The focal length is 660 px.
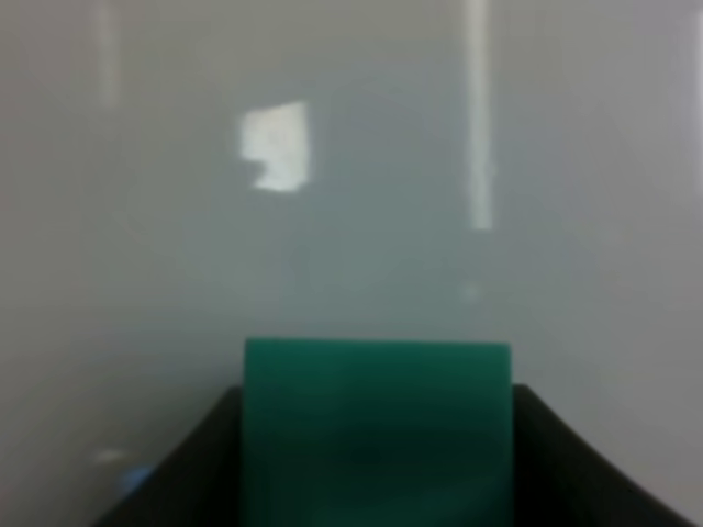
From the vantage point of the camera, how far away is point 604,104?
0.161 meters

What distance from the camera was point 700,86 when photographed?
0.544ft
